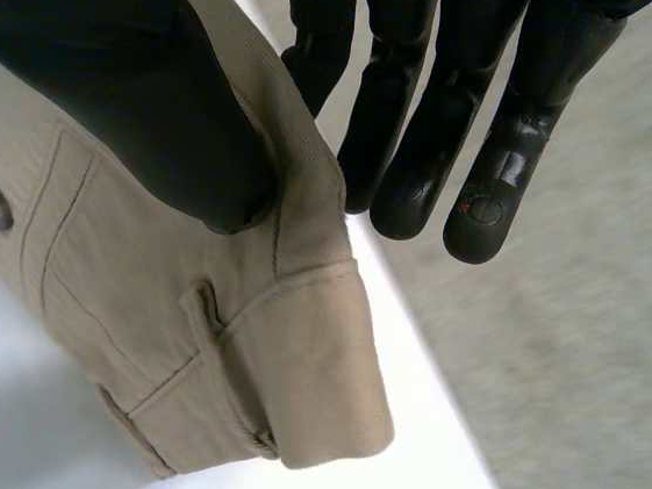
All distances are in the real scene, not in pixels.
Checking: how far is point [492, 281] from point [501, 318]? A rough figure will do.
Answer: ~6 cm
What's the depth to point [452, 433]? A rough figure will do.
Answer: ~65 cm
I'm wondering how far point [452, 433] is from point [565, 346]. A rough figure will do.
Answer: ~20 cm
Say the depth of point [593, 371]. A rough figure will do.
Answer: ~60 cm
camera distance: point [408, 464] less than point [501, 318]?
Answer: Yes
